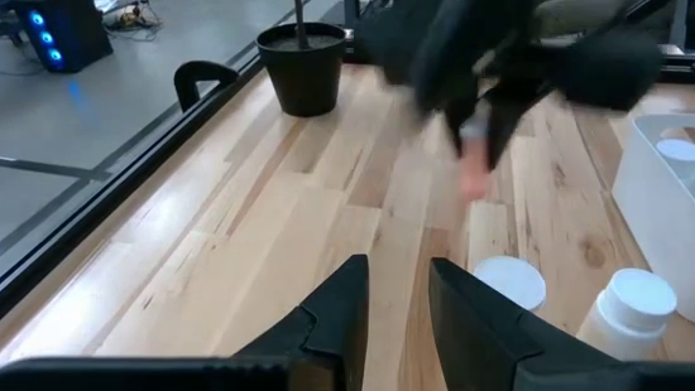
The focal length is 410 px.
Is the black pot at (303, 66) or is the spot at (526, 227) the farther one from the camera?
the black pot at (303, 66)
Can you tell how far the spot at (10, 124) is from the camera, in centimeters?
246.3 centimeters
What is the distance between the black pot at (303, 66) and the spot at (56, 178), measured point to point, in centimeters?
197.9 centimeters
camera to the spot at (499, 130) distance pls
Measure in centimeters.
26.5 centimeters
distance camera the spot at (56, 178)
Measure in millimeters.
1993 millimeters
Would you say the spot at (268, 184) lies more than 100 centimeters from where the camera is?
no
